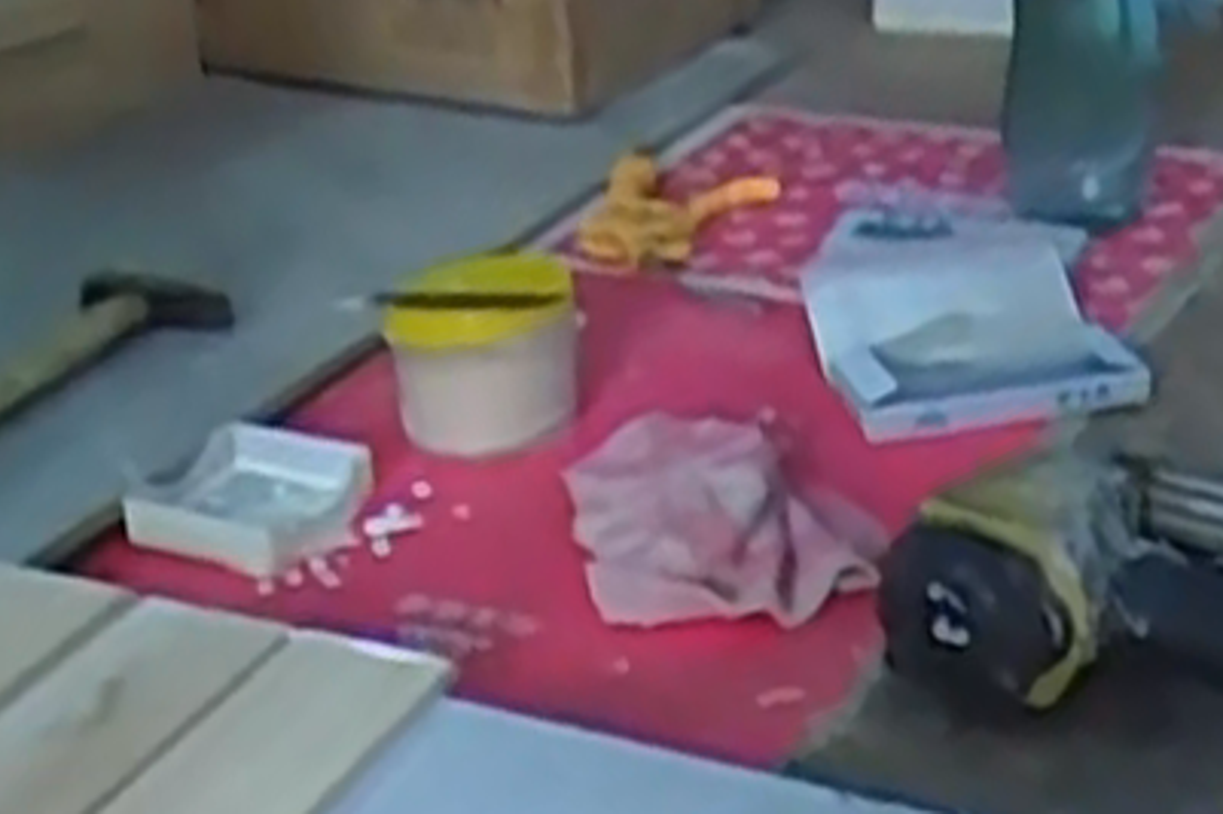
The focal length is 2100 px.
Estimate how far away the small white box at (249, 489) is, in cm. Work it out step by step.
Opposite edges: (130, 485), (350, 527)
Real span ≈ 9.0 cm
Span in the image = √((350 − 130)² + (527 − 485)²) = 224 px
Distance = focal length × real span / span in the image = 2100 × 9.0 / 224 = 84.4 cm
